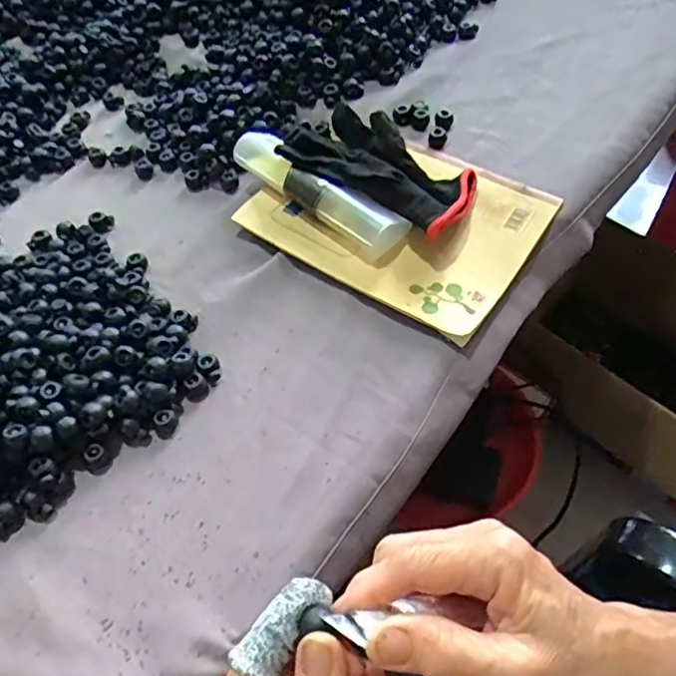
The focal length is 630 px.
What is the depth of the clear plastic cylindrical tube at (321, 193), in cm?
47.4
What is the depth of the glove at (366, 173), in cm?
47.3
